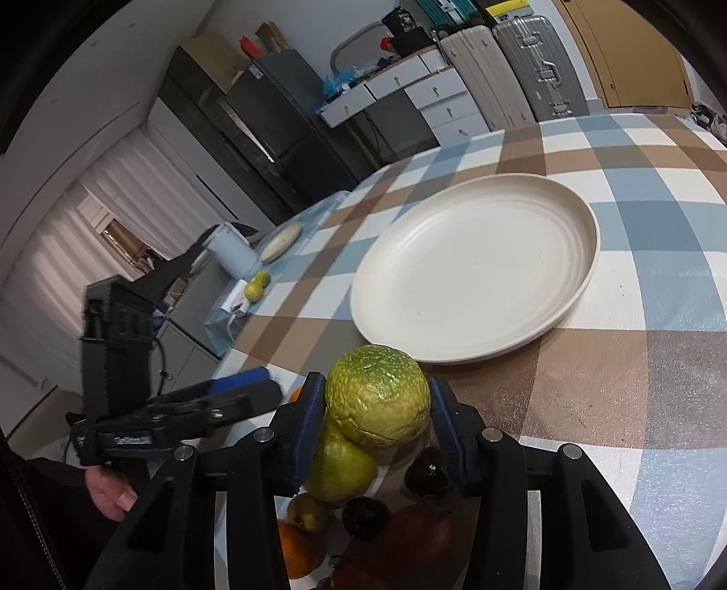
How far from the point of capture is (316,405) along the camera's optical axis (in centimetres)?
10.1

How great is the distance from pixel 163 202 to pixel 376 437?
12.577 feet

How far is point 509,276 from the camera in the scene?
0.586 feet

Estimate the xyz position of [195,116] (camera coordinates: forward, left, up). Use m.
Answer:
(1.880, 1.887, 2.066)

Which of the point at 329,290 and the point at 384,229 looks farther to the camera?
the point at 384,229

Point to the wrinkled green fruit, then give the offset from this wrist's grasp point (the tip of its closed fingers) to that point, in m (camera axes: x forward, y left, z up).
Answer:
(378, 395), offset (-0.028, 0.000, 0.006)

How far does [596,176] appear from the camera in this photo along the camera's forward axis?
18.4 cm

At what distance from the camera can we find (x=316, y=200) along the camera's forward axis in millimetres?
2376

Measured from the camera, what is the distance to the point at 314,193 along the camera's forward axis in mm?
2299

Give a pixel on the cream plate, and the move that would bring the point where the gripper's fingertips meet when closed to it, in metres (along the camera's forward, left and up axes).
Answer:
(586, 254), offset (0.008, -0.132, 0.074)

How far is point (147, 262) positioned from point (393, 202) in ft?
14.735

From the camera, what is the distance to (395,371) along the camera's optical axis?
0.357ft

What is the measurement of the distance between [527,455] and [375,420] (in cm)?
5.6

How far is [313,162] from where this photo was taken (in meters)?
2.000

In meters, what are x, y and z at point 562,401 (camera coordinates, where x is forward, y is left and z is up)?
(0.112, -0.093, -0.044)

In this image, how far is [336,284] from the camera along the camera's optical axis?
1.046ft

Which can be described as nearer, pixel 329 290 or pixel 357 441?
pixel 357 441

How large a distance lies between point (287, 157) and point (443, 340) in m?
2.441

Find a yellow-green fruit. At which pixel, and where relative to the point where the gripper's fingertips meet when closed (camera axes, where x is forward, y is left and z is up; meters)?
(340, 463), offset (-0.014, 0.017, -0.032)

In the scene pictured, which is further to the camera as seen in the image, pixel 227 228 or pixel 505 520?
pixel 227 228
